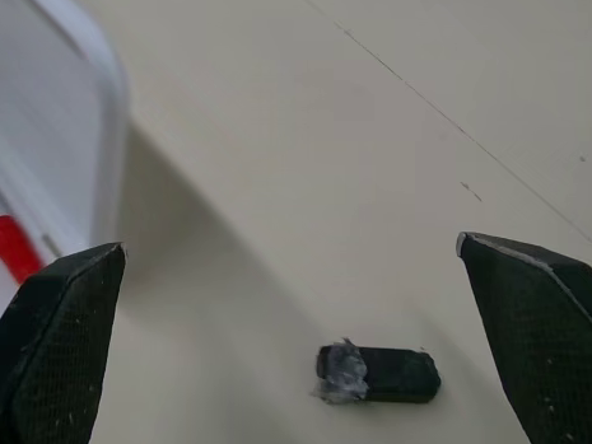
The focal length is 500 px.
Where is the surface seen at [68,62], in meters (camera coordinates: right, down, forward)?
(-0.062, -0.044, 0.130)

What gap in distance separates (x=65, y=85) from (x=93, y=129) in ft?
0.066

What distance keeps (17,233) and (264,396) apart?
0.356 feet

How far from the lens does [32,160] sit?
0.580 feet

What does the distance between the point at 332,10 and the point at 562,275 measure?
243mm

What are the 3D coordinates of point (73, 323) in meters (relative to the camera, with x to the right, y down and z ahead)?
(-0.033, 0.015, 0.072)

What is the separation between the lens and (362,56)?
26.6 centimetres

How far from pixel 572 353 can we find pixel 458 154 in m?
0.176

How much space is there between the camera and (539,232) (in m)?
0.220

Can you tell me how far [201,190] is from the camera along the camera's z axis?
0.211 metres

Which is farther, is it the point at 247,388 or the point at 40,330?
the point at 247,388

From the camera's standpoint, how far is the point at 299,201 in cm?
21.4

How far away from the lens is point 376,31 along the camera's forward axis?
10.94 inches

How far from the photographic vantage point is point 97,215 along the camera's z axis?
13.9 cm

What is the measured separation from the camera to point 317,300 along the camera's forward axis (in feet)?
0.629

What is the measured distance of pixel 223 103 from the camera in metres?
0.239

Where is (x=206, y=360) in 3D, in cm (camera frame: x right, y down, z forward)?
(-3.1, 4.8, 17.4)

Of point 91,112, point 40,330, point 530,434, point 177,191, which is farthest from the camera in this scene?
point 177,191

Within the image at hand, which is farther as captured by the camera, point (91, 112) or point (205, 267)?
point (205, 267)

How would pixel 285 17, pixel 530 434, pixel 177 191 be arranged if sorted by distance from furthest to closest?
pixel 285 17 → pixel 177 191 → pixel 530 434

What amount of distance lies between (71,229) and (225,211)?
6.3 cm

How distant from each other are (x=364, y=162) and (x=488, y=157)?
0.058m

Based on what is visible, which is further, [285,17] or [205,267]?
[285,17]
